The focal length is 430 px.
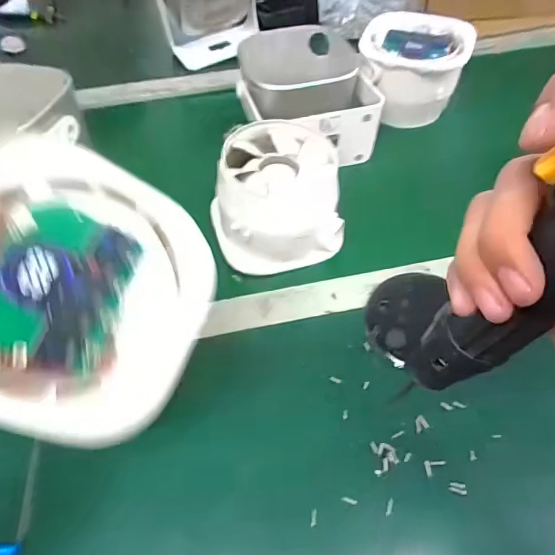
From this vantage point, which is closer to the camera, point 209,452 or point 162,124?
point 209,452

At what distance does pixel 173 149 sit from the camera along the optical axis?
831mm

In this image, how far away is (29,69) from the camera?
549 mm

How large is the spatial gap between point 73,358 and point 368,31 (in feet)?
1.848

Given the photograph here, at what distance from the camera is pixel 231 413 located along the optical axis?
0.370 m

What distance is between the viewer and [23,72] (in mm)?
544

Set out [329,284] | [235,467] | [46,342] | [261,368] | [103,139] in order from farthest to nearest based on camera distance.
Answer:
[103,139] → [329,284] → [261,368] → [235,467] → [46,342]

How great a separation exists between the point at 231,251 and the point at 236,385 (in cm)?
14.5

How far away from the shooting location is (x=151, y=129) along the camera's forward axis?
794 mm

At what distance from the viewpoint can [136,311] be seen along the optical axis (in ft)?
0.820

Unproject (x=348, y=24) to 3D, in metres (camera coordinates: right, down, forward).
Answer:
(0.123, -0.439, 0.743)

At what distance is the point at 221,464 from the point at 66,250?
0.217 meters

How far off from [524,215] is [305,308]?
11.43 inches

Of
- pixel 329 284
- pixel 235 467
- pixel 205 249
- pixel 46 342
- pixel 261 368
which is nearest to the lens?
pixel 46 342

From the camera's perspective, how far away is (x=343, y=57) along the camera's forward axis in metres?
0.582

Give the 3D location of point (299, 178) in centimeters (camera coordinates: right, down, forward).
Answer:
(2.2, -10.0, 43.4)

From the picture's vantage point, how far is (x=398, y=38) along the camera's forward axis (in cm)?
55.9

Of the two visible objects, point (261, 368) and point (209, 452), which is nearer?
point (209, 452)

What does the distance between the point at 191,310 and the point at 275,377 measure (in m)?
0.151

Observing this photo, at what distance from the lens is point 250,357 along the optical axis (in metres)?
0.388

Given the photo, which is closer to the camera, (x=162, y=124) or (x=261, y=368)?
(x=261, y=368)

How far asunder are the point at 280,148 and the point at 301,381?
0.781ft

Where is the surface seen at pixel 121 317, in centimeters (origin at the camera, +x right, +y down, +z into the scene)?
(-8.9, 2.3, 24.6)
